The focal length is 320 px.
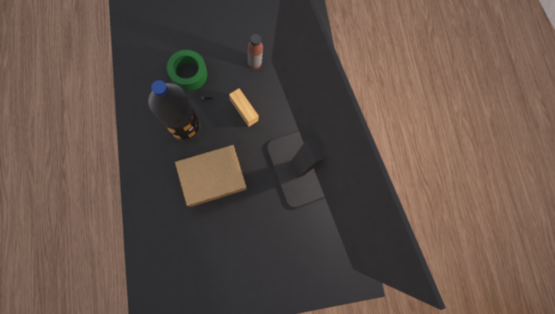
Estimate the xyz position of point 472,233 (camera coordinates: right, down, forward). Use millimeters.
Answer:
(1174, 460, 1906)

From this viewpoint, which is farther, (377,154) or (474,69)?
(474,69)

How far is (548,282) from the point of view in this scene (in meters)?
1.890

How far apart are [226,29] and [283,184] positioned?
1.806ft

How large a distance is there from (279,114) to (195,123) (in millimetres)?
269

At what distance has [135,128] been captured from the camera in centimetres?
95.7

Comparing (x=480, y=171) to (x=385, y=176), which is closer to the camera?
(x=385, y=176)

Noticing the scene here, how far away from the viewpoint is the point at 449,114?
204.9 cm

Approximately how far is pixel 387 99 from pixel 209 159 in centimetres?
149.7

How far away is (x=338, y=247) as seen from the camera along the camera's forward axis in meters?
0.943

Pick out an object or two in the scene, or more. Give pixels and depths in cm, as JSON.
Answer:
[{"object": "block", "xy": [243, 107], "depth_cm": 95.1}, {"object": "bottle", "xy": [174, 110], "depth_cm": 72.6}, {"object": "box", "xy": [210, 176], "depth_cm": 88.2}]

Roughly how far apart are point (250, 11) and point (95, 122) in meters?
1.258

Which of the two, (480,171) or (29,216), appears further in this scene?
(480,171)

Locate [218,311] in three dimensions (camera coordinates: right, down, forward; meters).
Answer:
(-0.165, 0.428, 0.879)

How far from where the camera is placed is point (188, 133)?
0.882 m

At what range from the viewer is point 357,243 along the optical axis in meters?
0.694

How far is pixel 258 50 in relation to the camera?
0.927 m

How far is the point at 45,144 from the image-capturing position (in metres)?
1.778
